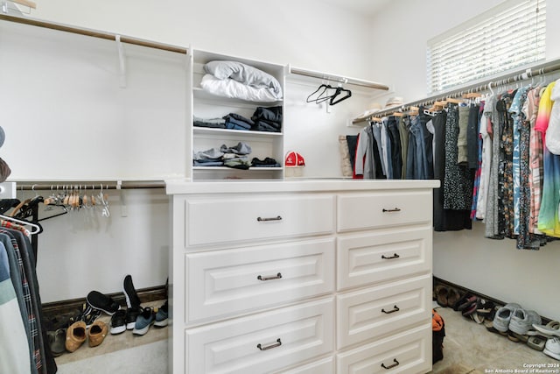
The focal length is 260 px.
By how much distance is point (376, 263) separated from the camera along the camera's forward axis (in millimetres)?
1178

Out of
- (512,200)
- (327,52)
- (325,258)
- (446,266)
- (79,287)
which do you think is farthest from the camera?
(327,52)

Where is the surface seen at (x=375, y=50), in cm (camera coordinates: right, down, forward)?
(114, -162, 305)

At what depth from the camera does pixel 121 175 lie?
80.6 inches

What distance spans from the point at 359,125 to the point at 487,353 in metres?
2.28

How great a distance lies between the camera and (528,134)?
1473mm

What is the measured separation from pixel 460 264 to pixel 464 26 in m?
2.04

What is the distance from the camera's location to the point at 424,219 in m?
1.30

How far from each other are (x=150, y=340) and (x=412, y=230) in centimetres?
172

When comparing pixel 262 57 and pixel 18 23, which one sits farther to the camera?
pixel 262 57

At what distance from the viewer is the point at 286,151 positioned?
8.68ft

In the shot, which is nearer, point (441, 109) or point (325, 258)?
point (325, 258)

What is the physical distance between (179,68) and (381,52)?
2.25 meters

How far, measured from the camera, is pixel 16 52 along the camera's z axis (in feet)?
5.82

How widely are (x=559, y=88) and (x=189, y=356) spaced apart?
2.07 m

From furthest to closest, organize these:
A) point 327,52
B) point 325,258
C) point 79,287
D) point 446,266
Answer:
point 327,52 → point 446,266 → point 79,287 → point 325,258

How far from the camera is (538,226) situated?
1391mm

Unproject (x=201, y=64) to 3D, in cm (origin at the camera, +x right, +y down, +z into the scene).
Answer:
(-67, -105, 220)

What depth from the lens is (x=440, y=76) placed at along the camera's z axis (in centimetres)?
243

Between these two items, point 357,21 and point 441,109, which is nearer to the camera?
point 441,109

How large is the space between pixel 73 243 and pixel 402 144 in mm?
2767

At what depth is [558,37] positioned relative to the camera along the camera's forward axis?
163 centimetres

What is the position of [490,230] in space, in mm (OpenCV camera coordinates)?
(1328, 276, 1620)
